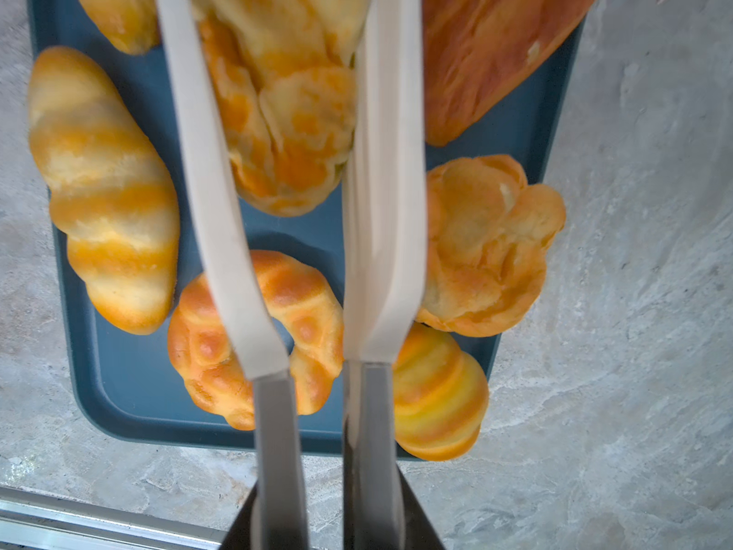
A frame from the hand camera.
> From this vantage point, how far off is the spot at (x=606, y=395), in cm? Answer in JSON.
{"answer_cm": 25.4}
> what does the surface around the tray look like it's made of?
It looks like grey stone or concrete, possibly a stone-effect finish.
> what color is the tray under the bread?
dark blue
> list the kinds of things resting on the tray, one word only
bread
